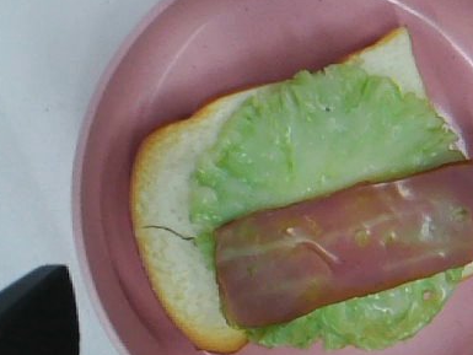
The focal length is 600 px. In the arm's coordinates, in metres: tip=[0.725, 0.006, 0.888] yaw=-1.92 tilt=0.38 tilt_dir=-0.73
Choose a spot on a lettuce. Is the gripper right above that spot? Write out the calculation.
Lettuce: at (328, 129)
Where the gripper would land: (253, 221)
Gap right in the picture ~ 0.031 m
Gap up in the picture ~ 0.036 m
Picture right, in the arm's axes = (cos(yaw), sin(yaw)) = (cos(-1.92), sin(-1.92)) = (-0.342, -0.940)
Picture up, in the arm's axes = (-sin(yaw), cos(yaw)) = (0.940, -0.342)
Move = gap right * picture right + gap up * picture up = 0.031 * (-0.342, -0.940) + 0.036 * (0.940, -0.342) = (0.023, -0.041) m
Goal = tip + move = (0.725, 0.006) + (0.023, -0.041) = (0.748, -0.035) m
Length of the move = sqrt(0.023**2 + (-0.041)**2) = 0.047 m
Lined up (within 0.02 m)? 0.047 >= 0.02, so no
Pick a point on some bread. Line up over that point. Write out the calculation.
Bread: at (178, 270)
Where the gripper would land: (253, 221)
Gap right in the picture ~ -0.028 m
Gap up in the picture ~ -0.021 m
Picture right, in the arm's axes = (cos(yaw), sin(yaw)) = (cos(-1.92), sin(-1.92)) = (-0.342, -0.940)
Picture up, in the arm's axes = (-sin(yaw), cos(yaw)) = (0.940, -0.342)
Move = gap right * picture right + gap up * picture up = -0.028 * (-0.342, -0.940) + (-0.021) * (0.940, -0.342) = (-0.010, 0.034) m
Goal = tip + move = (0.725, 0.006) + (-0.010, 0.034) = (0.715, 0.040) m
Length of the move = sqrt((-0.010)**2 + 0.034**2) = 0.035 m
Lined up already (within 0.02 m)? 0.035 >= 0.02, so no
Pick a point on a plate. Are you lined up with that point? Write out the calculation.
Plate: at (283, 9)
Where the gripper would land: (253, 221)
Gap right in the picture ~ 0.014 m
Gap up in the picture ~ 0.087 m
Picture right, in the arm's axes = (cos(yaw), sin(yaw)) = (cos(-1.92), sin(-1.92)) = (-0.342, -0.940)
Picture up, in the arm's axes = (-sin(yaw), cos(yaw)) = (0.940, -0.342)
Move = gap right * picture right + gap up * picture up = 0.014 * (-0.342, -0.940) + 0.087 * (0.940, -0.342) = (0.077, -0.043) m
Goal = tip + move = (0.725, 0.006) + (0.077, -0.043) = (0.802, -0.037) m
Length of the move = sqrt(0.077**2 + (-0.043)**2) = 0.088 m
Lined up (within 0.02 m)? 0.088 >= 0.02, so no
